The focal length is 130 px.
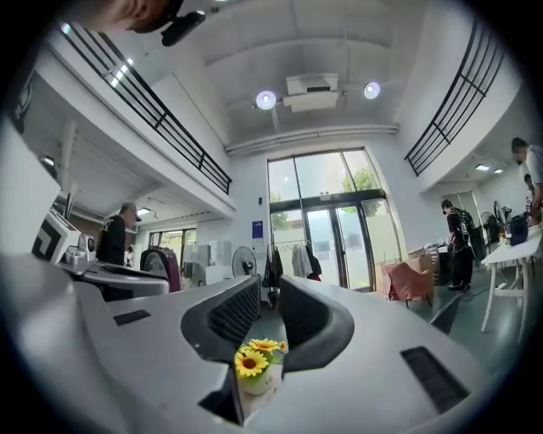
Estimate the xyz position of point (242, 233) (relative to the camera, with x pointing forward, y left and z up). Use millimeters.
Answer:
(3412, 796, -528)

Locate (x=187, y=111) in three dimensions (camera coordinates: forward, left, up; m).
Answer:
(2.282, 2.060, 2.512)

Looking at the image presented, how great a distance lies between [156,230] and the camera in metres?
4.406

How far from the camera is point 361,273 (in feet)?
8.799

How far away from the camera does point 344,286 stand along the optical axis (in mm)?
2681

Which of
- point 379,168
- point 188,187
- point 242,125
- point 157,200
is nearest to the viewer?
point 188,187

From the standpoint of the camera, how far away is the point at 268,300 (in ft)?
8.675

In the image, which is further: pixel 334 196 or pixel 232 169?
pixel 232 169

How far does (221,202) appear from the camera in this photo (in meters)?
3.116

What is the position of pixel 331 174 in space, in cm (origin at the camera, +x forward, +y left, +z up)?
(370.7, -187.1, 125.3)

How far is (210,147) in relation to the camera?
10.781ft

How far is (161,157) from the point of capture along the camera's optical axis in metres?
1.494

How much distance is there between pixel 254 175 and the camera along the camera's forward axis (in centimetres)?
399.4

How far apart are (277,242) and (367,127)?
470.6cm

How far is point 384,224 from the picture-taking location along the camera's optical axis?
9.491ft

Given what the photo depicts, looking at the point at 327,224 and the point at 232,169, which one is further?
the point at 232,169

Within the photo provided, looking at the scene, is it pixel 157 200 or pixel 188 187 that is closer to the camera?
pixel 188 187

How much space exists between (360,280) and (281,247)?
220.6cm

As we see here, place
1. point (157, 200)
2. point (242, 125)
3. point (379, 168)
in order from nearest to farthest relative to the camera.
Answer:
point (157, 200) < point (379, 168) < point (242, 125)

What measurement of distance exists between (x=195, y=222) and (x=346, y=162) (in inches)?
212.35

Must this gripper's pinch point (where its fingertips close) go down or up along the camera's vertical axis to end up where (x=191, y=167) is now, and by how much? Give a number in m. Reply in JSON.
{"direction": "up", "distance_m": 0.907}

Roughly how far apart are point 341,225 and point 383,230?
49.89 inches

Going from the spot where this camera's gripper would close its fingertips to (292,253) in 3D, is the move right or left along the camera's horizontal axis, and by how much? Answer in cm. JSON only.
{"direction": "right", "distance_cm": 51.1}

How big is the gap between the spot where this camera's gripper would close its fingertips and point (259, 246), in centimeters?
319.9

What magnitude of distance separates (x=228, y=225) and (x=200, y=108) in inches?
135.23

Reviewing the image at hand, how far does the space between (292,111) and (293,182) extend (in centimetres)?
222.9

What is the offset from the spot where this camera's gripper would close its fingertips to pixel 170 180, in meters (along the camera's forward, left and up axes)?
(1.603, 1.619, 0.586)
